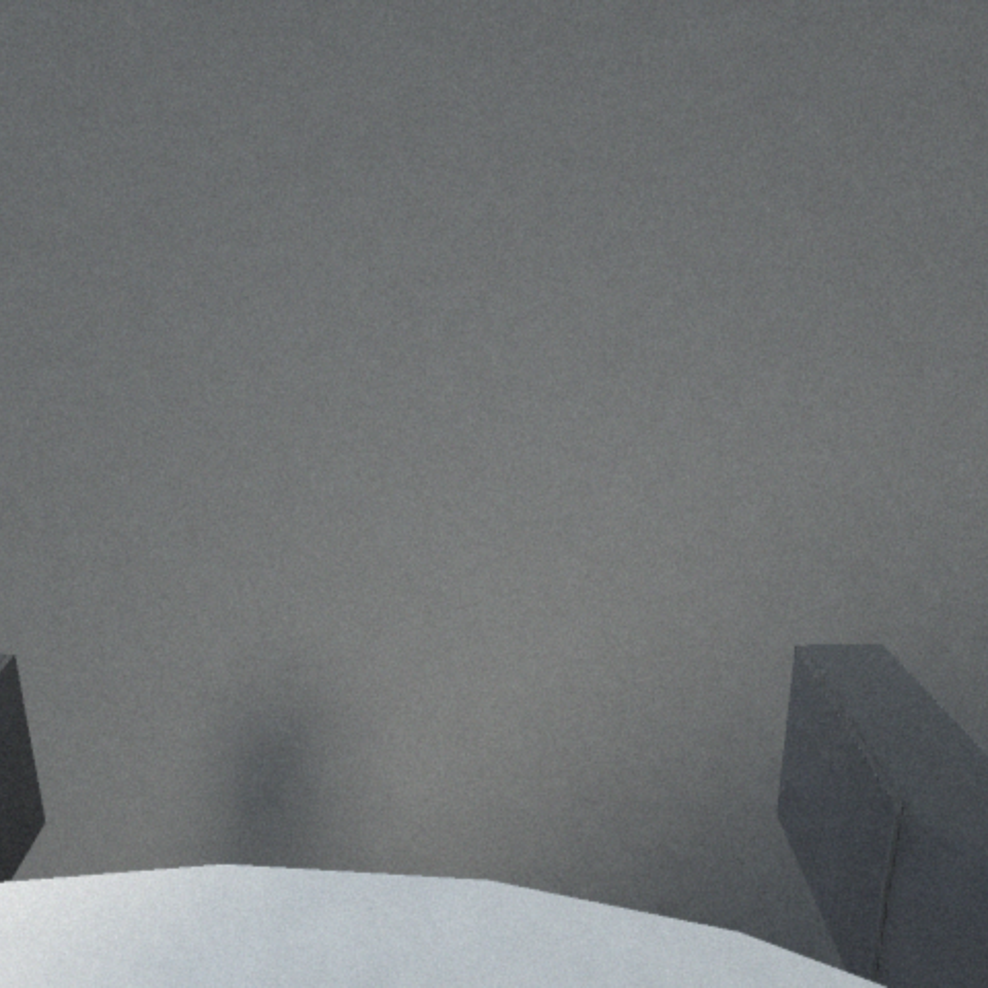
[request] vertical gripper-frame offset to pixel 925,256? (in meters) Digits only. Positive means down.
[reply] -0.041
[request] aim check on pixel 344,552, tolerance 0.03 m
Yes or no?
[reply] Yes.
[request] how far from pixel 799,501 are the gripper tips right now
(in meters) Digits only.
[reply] 0.079
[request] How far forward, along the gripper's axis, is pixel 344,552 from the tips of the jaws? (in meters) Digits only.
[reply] 0.067
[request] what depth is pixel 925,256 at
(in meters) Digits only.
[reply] 0.166
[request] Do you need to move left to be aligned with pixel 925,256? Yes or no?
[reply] No.
